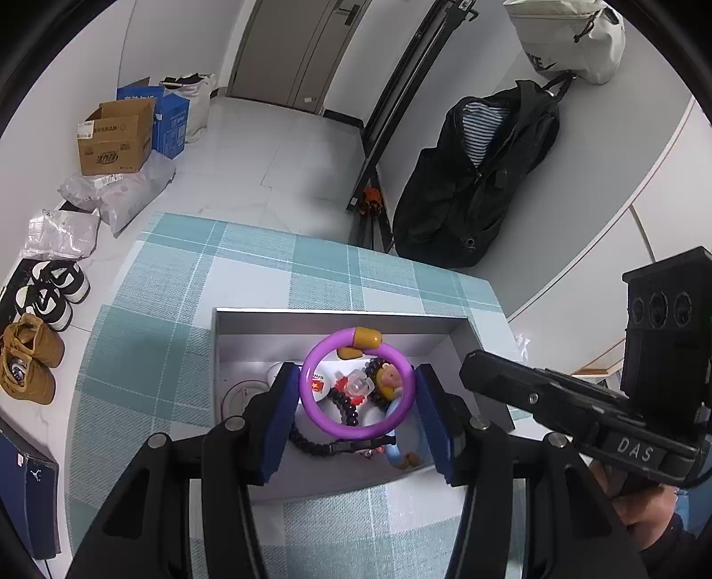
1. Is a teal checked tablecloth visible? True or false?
True
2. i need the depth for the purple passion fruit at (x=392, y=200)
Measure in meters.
Can't see any purple passion fruit
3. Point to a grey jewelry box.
(x=339, y=319)
